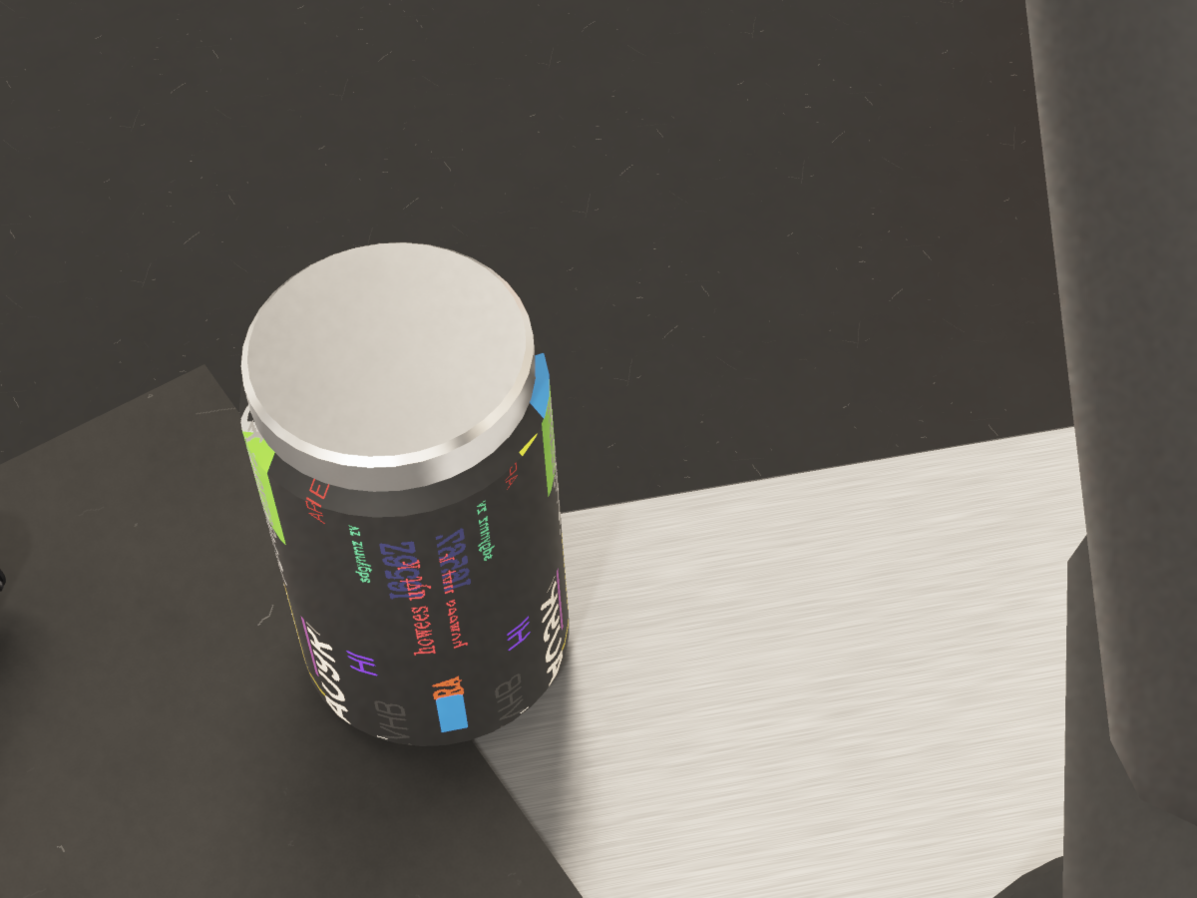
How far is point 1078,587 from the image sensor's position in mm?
493

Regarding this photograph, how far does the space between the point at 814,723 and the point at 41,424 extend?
1.418 m

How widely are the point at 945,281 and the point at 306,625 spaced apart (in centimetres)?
147.0

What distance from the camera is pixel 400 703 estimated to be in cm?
66.6

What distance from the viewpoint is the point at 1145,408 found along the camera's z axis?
0.328 metres

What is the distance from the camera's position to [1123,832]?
0.434 meters

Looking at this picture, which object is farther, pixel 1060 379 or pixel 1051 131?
pixel 1060 379

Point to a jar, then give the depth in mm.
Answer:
(410, 489), 585 mm

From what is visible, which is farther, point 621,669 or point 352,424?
point 621,669

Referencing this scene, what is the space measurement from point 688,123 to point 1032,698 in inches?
61.12

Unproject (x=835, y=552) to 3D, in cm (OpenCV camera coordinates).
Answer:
(8.1, 3.5, 73.5)

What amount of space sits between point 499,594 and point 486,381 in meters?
0.076

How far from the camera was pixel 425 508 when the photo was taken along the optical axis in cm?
58.6

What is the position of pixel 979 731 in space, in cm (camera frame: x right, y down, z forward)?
(12.2, 9.1, 69.0)

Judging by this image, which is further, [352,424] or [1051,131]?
[352,424]

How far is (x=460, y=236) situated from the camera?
210.7cm

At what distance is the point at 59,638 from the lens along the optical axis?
2.369ft

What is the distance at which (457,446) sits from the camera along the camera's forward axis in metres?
0.576
